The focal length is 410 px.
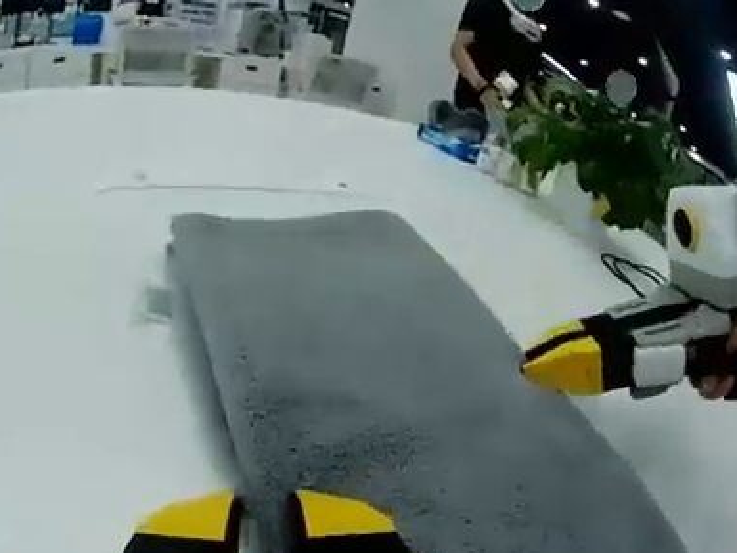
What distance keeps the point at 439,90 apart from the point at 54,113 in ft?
9.10

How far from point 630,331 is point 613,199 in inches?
20.17

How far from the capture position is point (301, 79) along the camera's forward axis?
2.49 m

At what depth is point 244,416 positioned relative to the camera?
0.428 feet

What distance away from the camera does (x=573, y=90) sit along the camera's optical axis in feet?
2.20

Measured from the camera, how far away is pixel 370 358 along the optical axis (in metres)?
0.17

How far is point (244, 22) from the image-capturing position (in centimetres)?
282.3

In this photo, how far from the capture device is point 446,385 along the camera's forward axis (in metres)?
0.18

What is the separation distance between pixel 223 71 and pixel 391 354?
2.55 meters

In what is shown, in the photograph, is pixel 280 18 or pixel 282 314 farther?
pixel 280 18

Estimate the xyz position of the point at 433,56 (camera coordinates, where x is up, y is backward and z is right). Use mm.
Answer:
(1665, -2756, 570)

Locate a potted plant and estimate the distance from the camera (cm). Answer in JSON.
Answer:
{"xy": [602, 152], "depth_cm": 59.7}

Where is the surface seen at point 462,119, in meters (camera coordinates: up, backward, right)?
(0.354, -0.862, 0.225)

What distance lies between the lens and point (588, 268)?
53.2 centimetres

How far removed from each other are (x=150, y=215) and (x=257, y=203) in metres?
0.09

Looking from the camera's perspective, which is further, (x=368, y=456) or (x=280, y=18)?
(x=280, y=18)

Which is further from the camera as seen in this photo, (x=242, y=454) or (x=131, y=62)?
(x=131, y=62)

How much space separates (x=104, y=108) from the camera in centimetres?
49.6
